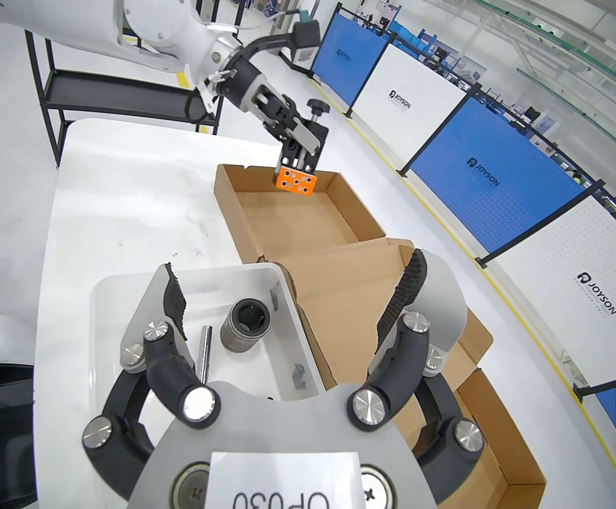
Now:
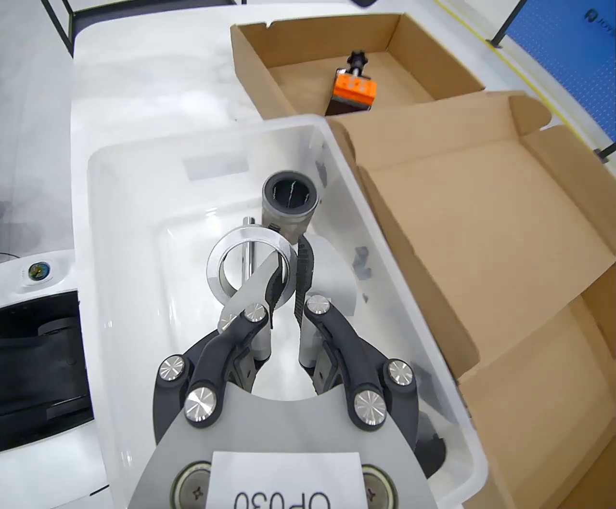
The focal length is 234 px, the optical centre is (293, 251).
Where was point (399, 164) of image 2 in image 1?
[327, 291]
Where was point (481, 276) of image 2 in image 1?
hidden
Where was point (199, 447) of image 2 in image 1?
on the gripper
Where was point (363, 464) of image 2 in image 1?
on the gripper
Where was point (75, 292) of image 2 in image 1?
out of view
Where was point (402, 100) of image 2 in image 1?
[332, 232]
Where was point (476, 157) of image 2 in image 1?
[377, 287]
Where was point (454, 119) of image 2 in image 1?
[364, 260]
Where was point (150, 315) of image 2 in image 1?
hidden
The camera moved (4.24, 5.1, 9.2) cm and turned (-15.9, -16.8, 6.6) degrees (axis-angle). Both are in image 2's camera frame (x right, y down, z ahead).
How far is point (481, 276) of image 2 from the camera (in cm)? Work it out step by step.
Match in image 1: hidden, so can't triangulate
Depth by eye ≈ 21.2 cm
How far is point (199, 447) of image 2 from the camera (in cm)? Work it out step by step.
Match in image 1: it moves with the camera, so can't triangulate
Depth by eye ≈ 5.2 cm
